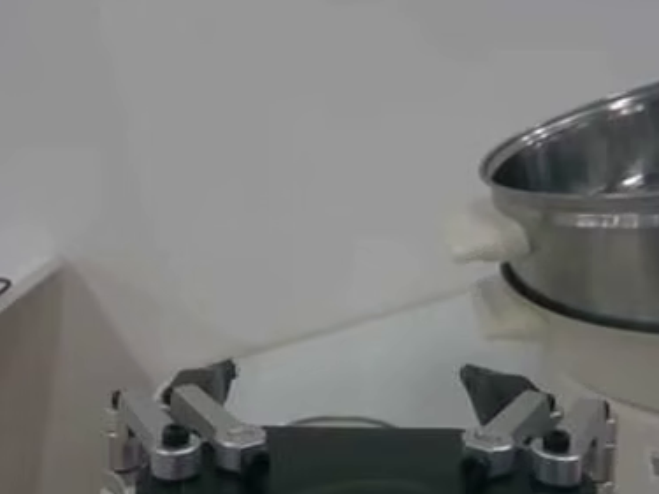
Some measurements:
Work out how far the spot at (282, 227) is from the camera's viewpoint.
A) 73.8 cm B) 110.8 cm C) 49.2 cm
A) 73.8 cm
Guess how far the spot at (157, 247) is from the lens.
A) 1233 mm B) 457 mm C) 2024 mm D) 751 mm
D) 751 mm
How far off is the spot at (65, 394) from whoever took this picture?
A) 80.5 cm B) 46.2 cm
A) 80.5 cm
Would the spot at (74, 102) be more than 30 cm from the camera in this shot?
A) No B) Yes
B) Yes
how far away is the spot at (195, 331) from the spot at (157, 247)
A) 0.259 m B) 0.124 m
B) 0.124 m
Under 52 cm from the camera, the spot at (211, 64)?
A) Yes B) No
B) No
